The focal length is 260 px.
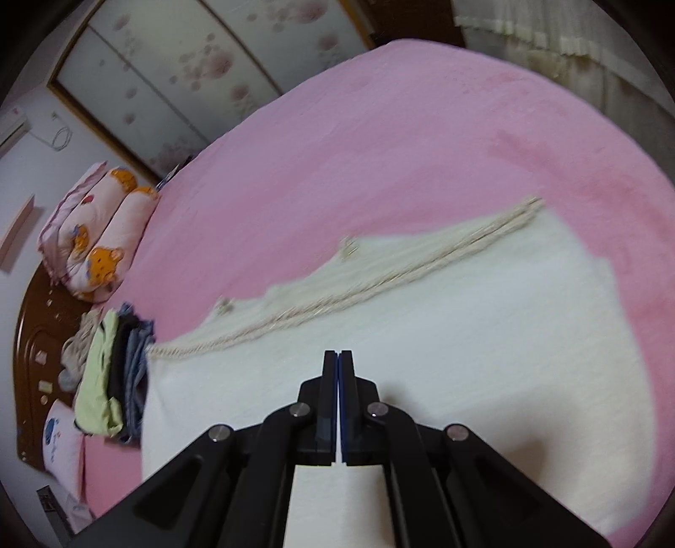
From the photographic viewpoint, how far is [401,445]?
0.202 ft

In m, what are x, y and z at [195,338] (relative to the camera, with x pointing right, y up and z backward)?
(-0.185, -0.059, -0.296)

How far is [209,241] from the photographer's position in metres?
0.482

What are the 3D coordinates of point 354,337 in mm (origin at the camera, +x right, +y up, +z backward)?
(11, -34, -195)

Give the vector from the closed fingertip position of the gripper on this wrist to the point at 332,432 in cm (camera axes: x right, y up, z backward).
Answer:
(-0.3, -0.7, 5.7)

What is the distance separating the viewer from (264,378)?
21.8 cm

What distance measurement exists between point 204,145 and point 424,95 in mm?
1842

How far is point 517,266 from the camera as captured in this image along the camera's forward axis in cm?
14.8

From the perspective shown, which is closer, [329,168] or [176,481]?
[176,481]

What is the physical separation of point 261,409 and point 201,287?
0.972 ft

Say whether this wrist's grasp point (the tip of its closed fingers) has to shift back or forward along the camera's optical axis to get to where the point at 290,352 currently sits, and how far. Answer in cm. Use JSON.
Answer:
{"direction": "forward", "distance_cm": 9.2}

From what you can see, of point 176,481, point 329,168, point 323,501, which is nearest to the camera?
point 176,481

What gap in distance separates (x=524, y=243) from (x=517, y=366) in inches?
3.48

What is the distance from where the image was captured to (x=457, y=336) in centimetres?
15.3

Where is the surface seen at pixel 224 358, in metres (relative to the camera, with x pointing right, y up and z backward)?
(-0.123, -0.071, -0.256)

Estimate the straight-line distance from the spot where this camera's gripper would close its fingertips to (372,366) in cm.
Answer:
5.3

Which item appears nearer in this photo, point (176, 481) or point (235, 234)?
point (176, 481)

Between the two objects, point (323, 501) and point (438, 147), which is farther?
point (438, 147)

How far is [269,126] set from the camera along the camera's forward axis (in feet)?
2.305

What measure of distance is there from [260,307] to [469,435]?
0.777 feet

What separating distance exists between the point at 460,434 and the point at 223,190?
0.696m

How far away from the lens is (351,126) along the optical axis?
43.2 cm

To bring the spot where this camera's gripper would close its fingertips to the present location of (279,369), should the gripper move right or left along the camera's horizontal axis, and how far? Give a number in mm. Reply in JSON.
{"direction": "left", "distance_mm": 54}

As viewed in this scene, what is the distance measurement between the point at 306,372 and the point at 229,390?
3.65 inches

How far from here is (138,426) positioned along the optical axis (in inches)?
12.17

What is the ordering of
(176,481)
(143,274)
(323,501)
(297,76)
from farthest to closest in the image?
(297,76), (143,274), (323,501), (176,481)

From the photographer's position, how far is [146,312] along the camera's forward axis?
504 millimetres
